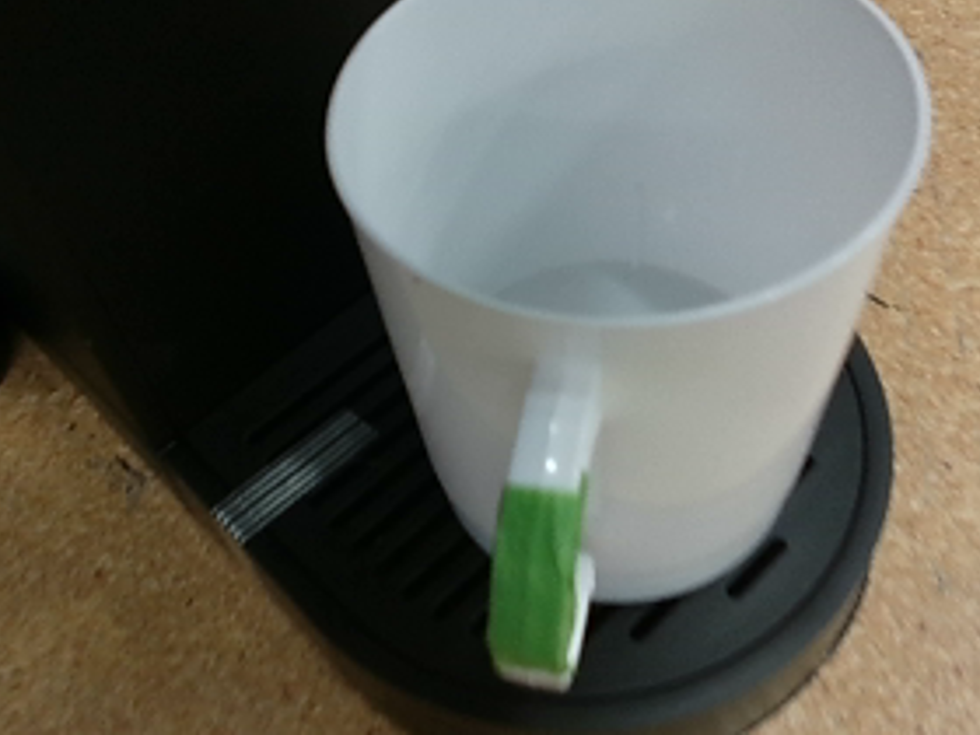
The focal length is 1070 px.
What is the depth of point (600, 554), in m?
0.160
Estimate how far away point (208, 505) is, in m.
0.199
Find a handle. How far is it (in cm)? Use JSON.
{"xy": [544, 579], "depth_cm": 10.9}
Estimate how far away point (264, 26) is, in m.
0.170
